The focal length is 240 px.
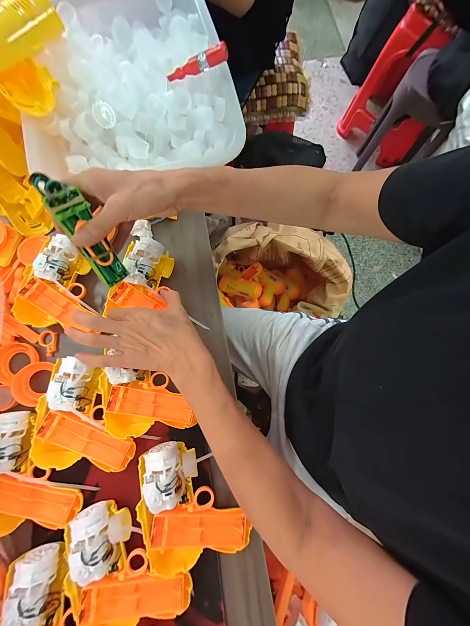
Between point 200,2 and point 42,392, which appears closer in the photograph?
point 42,392

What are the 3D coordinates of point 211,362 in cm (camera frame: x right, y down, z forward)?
(-2.7, 5.6, 26.8)

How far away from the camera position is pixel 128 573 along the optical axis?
0.882ft

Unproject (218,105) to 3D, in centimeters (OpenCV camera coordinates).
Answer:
(-2.5, -31.3, 35.4)

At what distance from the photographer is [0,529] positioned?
28.2 cm

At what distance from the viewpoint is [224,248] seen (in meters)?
0.587

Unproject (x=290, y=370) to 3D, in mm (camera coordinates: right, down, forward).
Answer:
(102, 107, 439)

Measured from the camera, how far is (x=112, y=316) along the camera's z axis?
0.961ft

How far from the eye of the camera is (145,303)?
1.132 ft

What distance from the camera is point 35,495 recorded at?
29.2 cm

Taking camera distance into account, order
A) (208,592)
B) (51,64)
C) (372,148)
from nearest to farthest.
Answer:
1. (208,592)
2. (51,64)
3. (372,148)

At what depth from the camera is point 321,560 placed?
0.631 feet

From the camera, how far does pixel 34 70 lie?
0.322m

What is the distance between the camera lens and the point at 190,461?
0.978ft

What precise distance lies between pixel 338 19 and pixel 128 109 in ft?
6.265

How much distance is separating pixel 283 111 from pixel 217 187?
78.8cm

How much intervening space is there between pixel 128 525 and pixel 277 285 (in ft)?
2.290

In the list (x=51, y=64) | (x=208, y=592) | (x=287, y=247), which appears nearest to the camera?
(x=208, y=592)

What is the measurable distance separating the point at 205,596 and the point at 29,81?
2.333 ft

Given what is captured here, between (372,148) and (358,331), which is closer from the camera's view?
(358,331)

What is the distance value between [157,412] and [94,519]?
12.7 cm

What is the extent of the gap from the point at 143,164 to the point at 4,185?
0.233 metres
